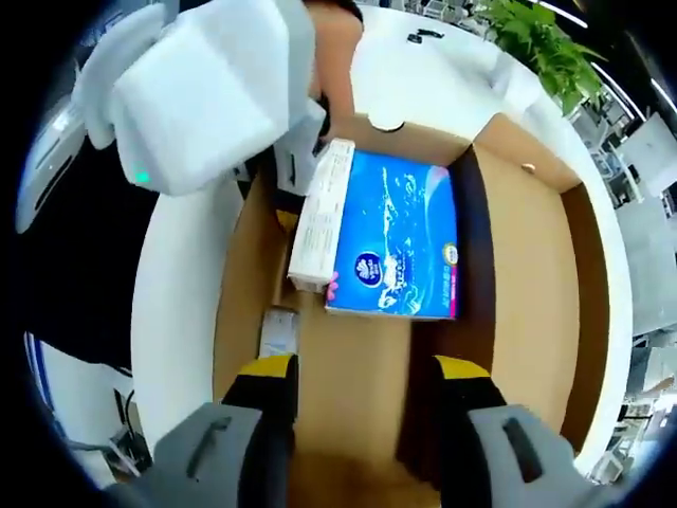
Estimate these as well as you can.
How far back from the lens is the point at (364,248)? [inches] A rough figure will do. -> 6 inches
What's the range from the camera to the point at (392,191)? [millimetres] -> 165 millimetres
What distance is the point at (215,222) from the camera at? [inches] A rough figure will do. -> 8 inches
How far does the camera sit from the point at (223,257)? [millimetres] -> 199 millimetres
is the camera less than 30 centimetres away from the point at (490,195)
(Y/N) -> Y
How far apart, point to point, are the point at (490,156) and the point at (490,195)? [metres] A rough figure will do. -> 0.05 metres
